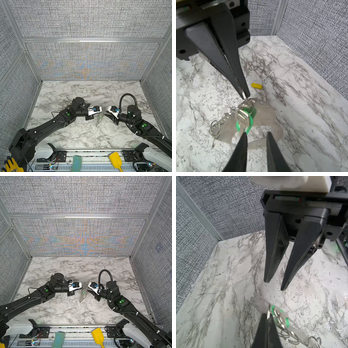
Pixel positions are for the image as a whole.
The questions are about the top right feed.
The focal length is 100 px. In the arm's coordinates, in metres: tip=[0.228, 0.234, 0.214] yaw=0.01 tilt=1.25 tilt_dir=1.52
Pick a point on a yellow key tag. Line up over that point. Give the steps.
Yellow key tag: pixel (257, 86)
Going straight down, the gripper lands at: (240, 165)
Gap right in the image ≈ 0.039 m
Gap up in the image ≈ 0.243 m
Image right, in the arm's axes = (cos(yaw), sin(yaw)) = (cos(0.01), sin(0.01)) = (1.000, 0.010)
Image up, in the arm's axes = (-sin(yaw), cos(yaw)) = (-0.010, 1.000)
Move = gap right × image right + gap up × image up = 0.039 × (1.000, 0.010) + 0.243 × (-0.010, 1.000) = (0.037, 0.243) m
New position = tip + move = (0.228, 0.234) + (0.037, 0.243) = (0.265, 0.477) m
Length of the move = √(0.037² + 0.243²) = 0.246 m
Lined up to begin with (within 0.02 m)? 0.246 ≥ 0.02, so no
